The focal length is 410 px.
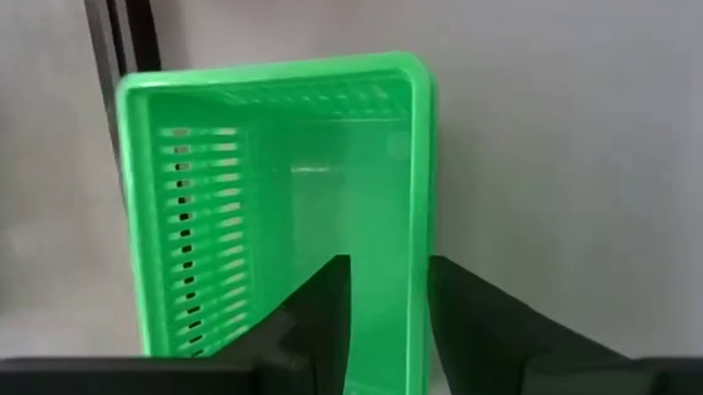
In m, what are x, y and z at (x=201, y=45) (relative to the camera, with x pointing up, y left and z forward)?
(0.079, 0.078, 0.211)

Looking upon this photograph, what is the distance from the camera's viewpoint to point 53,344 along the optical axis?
31.3 centimetres

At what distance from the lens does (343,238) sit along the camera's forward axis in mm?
189

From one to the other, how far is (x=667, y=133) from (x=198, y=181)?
6.73 inches

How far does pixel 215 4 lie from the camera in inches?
8.02

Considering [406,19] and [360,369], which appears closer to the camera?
[406,19]

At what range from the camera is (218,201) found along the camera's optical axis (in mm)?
170

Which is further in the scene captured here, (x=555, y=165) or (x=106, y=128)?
(x=106, y=128)

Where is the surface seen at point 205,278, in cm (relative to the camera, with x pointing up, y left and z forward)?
(-3.3, 5.9, 16.5)

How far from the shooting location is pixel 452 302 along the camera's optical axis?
8.5cm

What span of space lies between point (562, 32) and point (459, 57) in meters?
0.037

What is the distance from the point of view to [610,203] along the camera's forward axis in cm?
14.9

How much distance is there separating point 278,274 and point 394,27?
12.5 centimetres

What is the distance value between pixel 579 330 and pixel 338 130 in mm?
128

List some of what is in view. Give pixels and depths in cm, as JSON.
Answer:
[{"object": "green basket", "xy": [277, 210], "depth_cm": 19.4}]

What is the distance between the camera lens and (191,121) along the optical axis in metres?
0.153

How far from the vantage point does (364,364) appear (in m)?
0.196

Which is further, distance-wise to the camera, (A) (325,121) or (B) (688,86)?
(A) (325,121)
